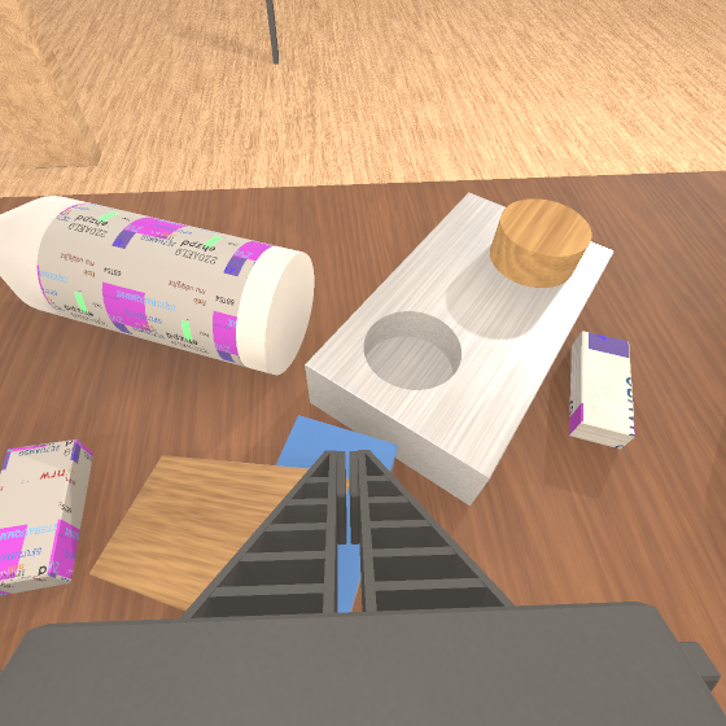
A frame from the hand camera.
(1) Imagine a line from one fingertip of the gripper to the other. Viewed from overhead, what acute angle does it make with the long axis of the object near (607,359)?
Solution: roughly 72 deg
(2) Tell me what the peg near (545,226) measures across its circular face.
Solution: roughly 5.0 centimeters
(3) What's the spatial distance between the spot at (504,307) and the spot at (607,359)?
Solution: roughly 6.7 centimeters
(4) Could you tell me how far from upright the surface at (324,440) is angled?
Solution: roughly 90 deg
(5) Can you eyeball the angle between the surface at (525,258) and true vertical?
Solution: roughly 0 deg
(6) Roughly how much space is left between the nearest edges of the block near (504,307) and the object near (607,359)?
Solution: roughly 0.6 centimeters
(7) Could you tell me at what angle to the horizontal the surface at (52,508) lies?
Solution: roughly 0 deg
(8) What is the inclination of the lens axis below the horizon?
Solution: roughly 55 deg
